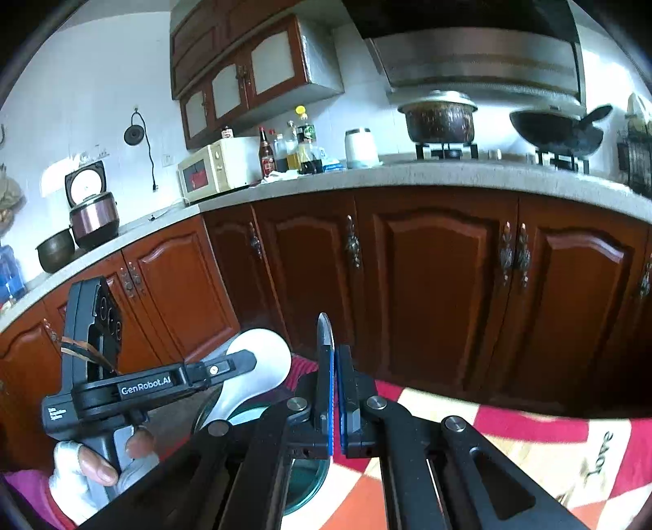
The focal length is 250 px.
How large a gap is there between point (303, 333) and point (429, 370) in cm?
52.1

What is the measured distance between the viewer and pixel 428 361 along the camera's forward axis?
729 mm

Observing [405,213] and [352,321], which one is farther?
[352,321]

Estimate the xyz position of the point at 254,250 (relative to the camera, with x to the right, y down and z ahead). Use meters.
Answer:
(-0.283, -0.152, 0.932)

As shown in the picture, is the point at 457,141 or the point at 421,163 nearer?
the point at 421,163

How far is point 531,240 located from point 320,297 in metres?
0.67

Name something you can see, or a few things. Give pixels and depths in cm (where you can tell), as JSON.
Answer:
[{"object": "wok", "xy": [558, 131]}, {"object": "microwave", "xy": [216, 167], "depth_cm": 110.9}, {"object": "pot", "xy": [440, 118], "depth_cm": 51.9}, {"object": "metal spoon", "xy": [325, 332]}, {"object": "cup", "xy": [304, 485], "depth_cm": 14.6}, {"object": "white spoon", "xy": [263, 367], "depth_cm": 19.8}]

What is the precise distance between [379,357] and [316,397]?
0.81m

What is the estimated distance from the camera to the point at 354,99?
0.94 metres

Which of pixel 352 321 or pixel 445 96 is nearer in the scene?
pixel 445 96

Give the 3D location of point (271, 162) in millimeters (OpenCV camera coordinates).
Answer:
(-265, -596, 1044)

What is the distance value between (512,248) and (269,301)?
2.930 feet

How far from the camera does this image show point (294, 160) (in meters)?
0.95

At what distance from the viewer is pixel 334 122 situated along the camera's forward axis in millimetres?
1056

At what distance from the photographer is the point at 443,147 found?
636mm

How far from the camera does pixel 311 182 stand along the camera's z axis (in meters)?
0.64

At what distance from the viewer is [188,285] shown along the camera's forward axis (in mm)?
1047

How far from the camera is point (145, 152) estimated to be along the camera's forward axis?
1091 mm
